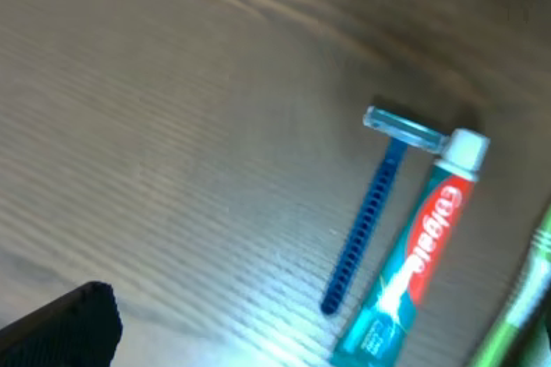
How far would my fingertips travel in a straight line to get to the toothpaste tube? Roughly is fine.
The gap is 6 in.

